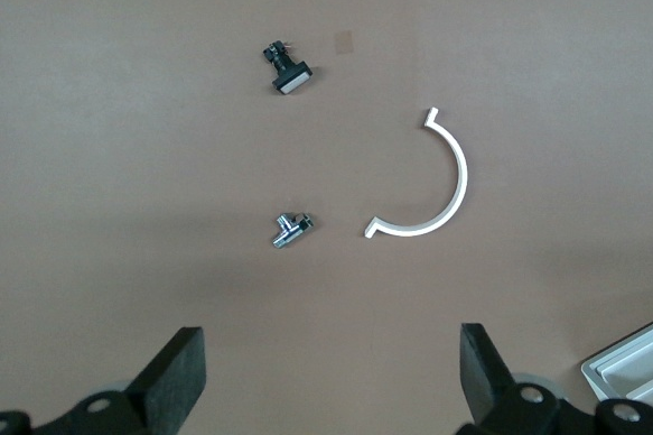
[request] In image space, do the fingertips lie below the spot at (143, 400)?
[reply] no
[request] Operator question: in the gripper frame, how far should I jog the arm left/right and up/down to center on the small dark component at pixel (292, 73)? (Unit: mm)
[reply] 80 mm left, 152 mm up
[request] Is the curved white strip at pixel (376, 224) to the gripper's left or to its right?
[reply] right
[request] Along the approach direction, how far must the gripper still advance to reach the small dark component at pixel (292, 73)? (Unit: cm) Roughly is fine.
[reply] 41 cm
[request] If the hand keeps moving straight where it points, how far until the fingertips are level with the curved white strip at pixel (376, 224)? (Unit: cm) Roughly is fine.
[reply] 42 cm
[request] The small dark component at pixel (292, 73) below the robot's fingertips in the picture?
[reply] no
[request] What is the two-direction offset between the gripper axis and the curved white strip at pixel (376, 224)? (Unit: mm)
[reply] 30 mm right, 47 mm down
